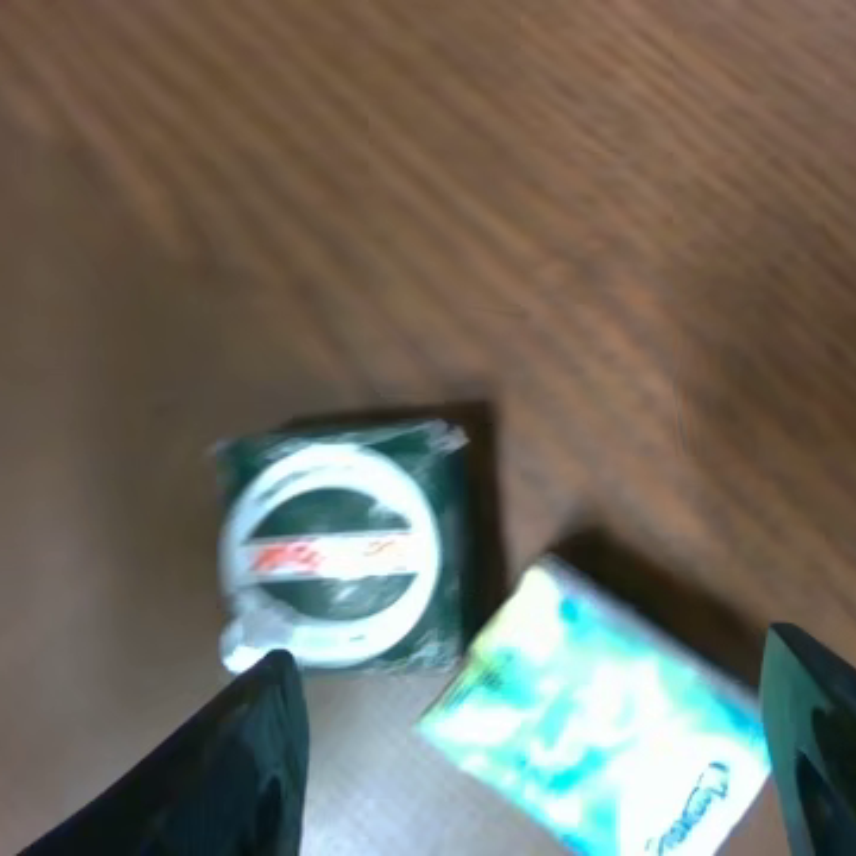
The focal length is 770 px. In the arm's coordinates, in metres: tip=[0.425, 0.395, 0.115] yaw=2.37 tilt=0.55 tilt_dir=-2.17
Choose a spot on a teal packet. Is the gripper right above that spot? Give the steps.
Teal packet: pixel (586, 716)
Going straight down, the gripper lands at: (554, 615)
Gap right in the picture ≈ 0.007 m
Gap up in the picture ≈ -0.023 m
Picture right, in the arm's axes = (cos(yaw), sin(yaw)) = (cos(2.37), sin(2.37)) = (-0.717, 0.697)
Picture up, in the arm's axes = (-sin(yaw), cos(yaw)) = (-0.697, -0.717)
Move = gap right × picture right + gap up × picture up = 0.007 × (-0.717, 0.697) + (-0.023) × (-0.697, -0.717) = (0.011, 0.021) m
Target = tip + move = (0.425, 0.395) + (0.011, 0.021) = (0.436, 0.416) m
Length of the move = √(0.011² + 0.021²) = 0.024 m
Lined up (within 0.02 m)? 0.024 ≥ 0.02, so no
